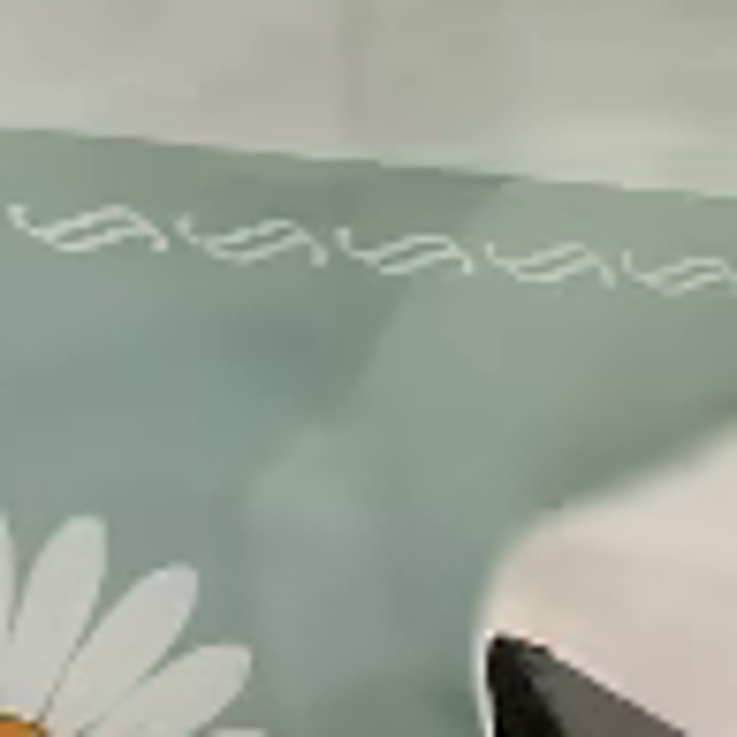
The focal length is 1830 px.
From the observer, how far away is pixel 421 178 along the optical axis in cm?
39.1

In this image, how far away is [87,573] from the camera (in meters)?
0.349

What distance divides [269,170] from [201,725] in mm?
113

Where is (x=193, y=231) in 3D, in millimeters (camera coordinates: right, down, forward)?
(-35, -28, 367)

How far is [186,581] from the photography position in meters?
0.358

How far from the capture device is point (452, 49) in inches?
15.65

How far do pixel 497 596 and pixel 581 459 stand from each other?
0.036 metres

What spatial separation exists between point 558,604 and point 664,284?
0.077 metres

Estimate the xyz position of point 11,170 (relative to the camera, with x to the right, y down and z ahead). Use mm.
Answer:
(-69, -38, 352)

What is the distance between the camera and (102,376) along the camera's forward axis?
1.166 ft

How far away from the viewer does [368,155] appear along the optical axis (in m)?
0.386

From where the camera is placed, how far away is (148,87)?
36.6cm

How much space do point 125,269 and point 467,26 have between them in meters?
0.097

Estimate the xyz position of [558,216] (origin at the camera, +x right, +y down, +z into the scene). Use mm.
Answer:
(41, -33, 404)

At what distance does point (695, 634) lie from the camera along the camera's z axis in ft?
1.334

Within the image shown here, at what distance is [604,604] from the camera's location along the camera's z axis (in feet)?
1.305
